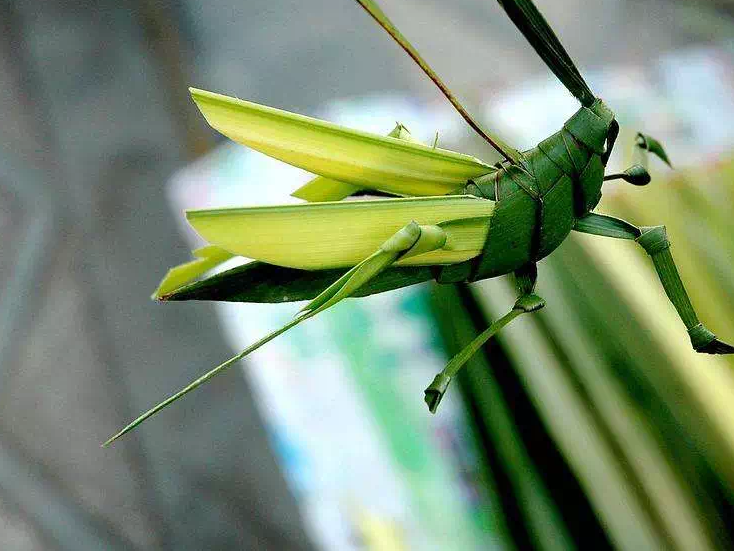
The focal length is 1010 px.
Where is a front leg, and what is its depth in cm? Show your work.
Position in the image: (666, 275)
Edges: (595, 212), (729, 352)
Size in the image = √((729 - 595)² + (352 - 212)²) = 194 px
True size ≈ 4.4 cm
Distance = focal length × true size / size in the image = 1010 × 4.4 / 194 = 22.9 cm
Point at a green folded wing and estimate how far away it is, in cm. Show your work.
Position in the image: (344, 229)
Edges: (199, 234), (489, 225)
Size in the image = √((489 - 199)² + (234 - 225)²) = 290 px
True size ≈ 6.3 cm
Distance = focal length × true size / size in the image = 1010 × 6.3 / 290 = 21.9 cm
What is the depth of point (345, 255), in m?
0.224
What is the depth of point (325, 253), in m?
0.222
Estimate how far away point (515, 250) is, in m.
0.227
